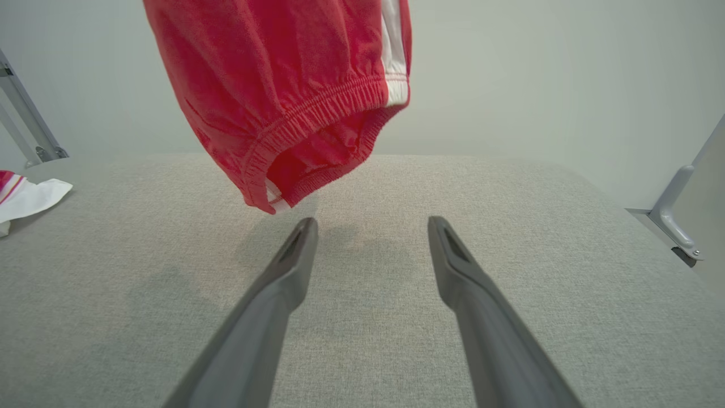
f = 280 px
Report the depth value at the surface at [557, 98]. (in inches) 28.0 in
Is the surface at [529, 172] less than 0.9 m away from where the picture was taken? yes
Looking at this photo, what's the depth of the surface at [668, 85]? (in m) 0.661 m
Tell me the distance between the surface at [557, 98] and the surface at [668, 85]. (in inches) 10.6 in
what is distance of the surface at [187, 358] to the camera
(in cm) 21.1 cm
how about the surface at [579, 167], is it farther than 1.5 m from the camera no
